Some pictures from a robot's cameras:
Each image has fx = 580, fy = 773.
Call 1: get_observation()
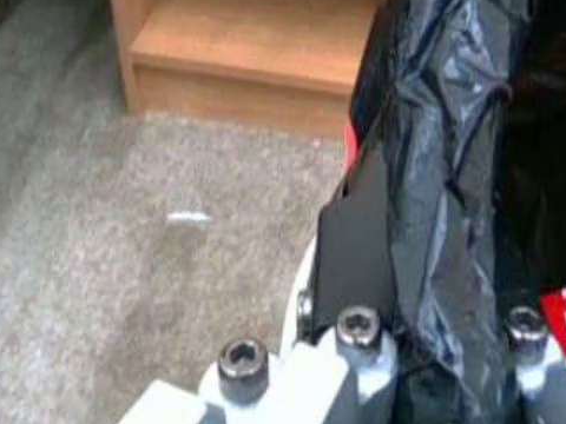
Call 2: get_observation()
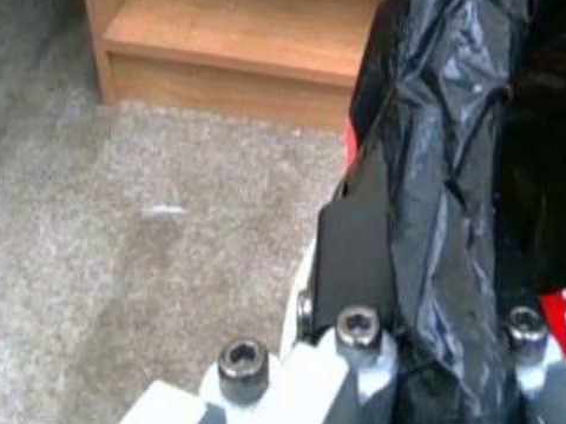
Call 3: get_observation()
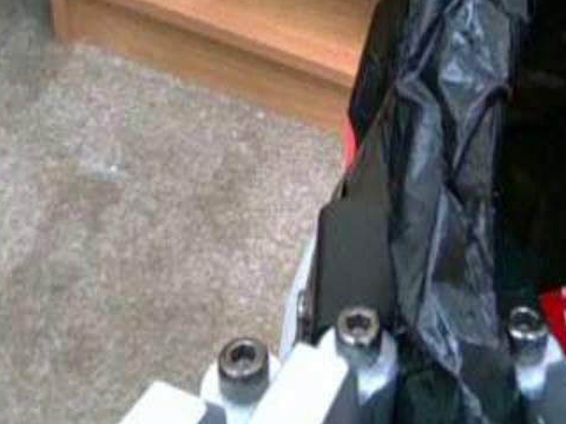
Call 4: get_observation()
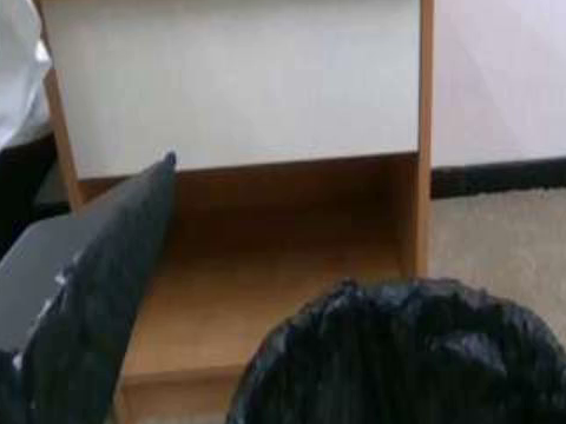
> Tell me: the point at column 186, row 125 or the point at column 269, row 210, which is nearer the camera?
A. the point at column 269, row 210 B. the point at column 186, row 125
B.
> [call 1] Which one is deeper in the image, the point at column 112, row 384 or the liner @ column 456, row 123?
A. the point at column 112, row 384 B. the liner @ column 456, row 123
A.
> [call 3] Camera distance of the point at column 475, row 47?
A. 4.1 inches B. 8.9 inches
A.
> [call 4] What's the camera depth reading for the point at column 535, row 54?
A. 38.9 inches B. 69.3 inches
A.
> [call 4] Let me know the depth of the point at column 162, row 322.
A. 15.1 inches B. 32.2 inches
B.
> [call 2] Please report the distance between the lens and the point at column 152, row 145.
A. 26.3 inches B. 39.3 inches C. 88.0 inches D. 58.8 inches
A.
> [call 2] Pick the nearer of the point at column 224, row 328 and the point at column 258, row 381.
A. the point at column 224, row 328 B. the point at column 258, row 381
B.
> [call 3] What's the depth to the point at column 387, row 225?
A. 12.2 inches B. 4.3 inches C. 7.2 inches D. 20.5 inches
B.
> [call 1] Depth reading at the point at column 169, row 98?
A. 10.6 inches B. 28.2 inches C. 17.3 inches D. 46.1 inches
B.
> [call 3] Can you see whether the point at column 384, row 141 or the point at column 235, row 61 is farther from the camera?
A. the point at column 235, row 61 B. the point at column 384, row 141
A.
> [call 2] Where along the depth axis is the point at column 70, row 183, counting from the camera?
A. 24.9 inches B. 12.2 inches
A.
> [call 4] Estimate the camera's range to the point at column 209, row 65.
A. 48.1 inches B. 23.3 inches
B.
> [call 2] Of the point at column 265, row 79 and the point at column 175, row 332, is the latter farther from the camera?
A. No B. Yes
A.
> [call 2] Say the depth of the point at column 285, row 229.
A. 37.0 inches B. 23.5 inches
B.
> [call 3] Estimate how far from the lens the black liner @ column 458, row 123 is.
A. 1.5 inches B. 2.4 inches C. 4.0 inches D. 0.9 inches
C.
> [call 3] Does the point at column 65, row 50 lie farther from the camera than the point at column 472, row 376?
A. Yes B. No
A.
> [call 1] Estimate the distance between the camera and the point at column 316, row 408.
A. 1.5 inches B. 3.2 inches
B.
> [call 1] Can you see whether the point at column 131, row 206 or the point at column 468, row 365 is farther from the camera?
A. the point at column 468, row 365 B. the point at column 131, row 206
B.
